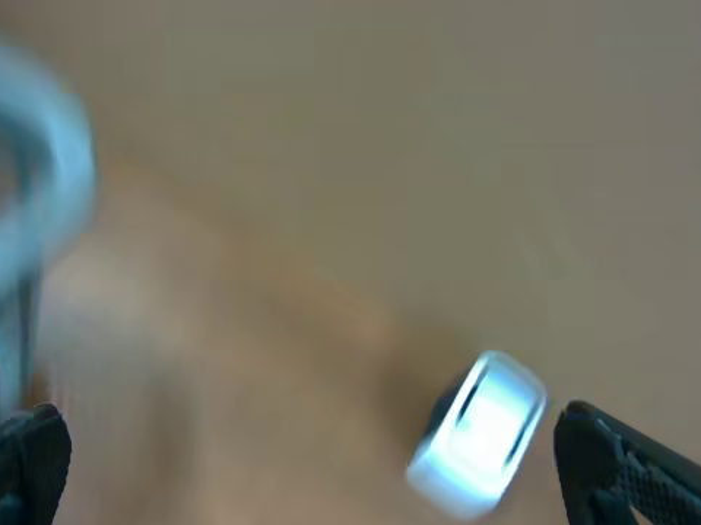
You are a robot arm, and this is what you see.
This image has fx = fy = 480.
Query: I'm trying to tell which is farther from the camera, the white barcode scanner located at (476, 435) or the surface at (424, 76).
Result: The farther one is the white barcode scanner located at (476, 435).
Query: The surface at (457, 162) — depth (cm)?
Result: It's about 45.4 cm away.
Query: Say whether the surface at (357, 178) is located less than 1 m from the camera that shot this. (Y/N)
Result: Y.
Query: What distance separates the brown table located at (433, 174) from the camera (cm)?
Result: Approximately 47.1 cm.
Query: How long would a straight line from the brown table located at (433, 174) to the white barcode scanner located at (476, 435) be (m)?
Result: That's roughly 0.275 m.
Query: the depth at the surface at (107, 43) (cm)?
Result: That's 49.6 cm.
